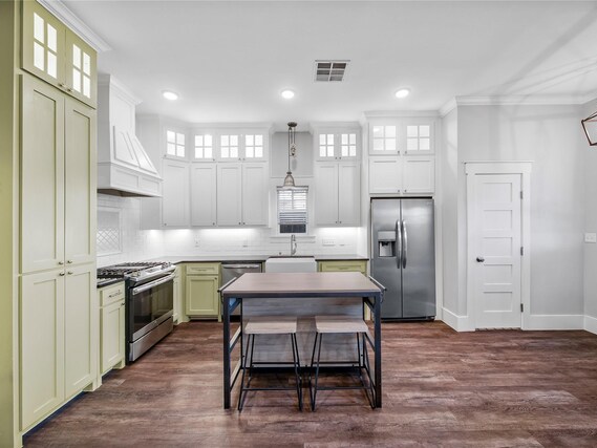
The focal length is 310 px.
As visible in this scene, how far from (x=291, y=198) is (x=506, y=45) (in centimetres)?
334

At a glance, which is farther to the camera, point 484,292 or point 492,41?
point 484,292

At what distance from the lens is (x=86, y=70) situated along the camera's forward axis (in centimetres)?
257

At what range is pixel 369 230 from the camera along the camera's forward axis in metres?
4.46

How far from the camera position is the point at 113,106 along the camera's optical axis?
341cm

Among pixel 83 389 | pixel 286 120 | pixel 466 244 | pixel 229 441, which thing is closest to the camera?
pixel 229 441

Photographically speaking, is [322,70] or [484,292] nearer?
[322,70]

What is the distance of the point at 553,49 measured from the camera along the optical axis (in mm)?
2859

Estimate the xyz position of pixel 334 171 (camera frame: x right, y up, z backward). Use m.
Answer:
(0.55, 0.81, -4.86)

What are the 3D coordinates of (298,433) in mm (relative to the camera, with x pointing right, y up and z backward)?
(1, -1393, -2086)

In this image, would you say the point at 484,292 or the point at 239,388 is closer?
the point at 239,388

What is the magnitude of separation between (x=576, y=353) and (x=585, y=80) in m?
3.00

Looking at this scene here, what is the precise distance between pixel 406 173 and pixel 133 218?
3905mm

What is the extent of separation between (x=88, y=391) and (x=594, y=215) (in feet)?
18.8

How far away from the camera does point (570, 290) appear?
3.98 meters

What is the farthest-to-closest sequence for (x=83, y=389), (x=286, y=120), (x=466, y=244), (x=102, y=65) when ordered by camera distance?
(x=286, y=120) → (x=466, y=244) → (x=102, y=65) → (x=83, y=389)

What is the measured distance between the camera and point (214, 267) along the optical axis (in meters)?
4.52

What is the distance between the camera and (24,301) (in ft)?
6.42

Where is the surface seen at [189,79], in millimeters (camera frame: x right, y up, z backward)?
(-1191, 1581, -3449)

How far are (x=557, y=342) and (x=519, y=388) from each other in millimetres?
1484

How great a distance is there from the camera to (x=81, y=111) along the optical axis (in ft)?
8.08

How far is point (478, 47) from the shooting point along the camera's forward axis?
2.83m

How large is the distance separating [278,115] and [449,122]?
2359mm
